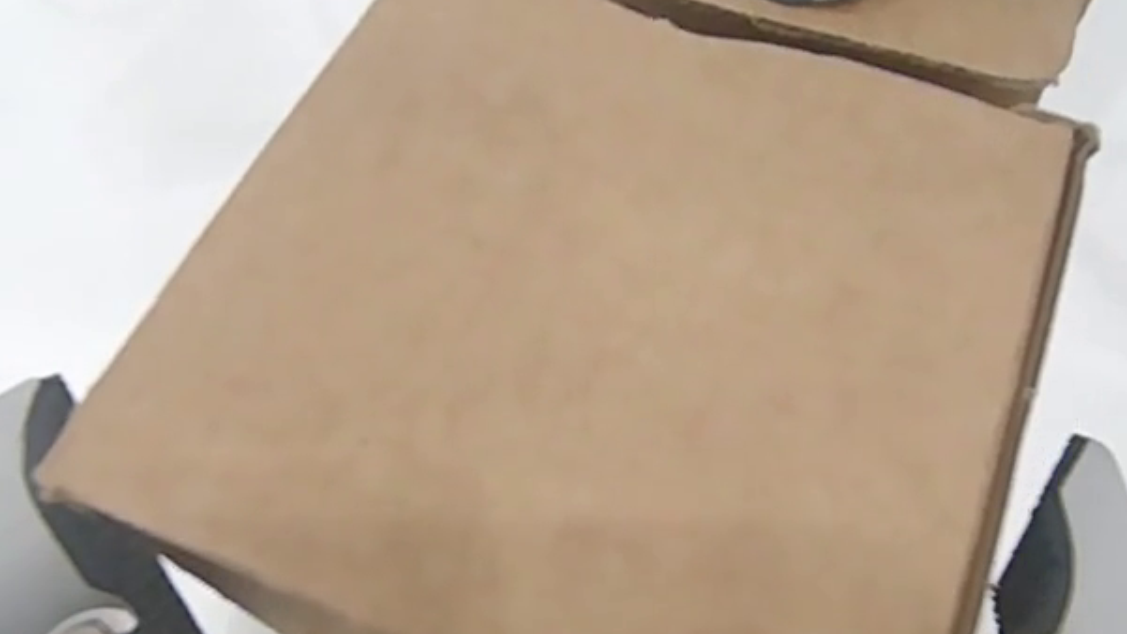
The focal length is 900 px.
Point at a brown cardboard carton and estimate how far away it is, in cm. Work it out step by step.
Position in the image: (589, 377)
Edge pixels: (209, 227), (1016, 439)
Apparent size = √((1016 − 209)² + (439 − 227)²) = 834 px
Real size ≈ 8.9 cm
Depth = focal length × real size / apparent size = 900 × 8.9 / 834 = 9.6 cm
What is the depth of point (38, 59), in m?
0.215
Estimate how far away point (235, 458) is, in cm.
9.0
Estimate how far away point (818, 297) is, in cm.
9.4
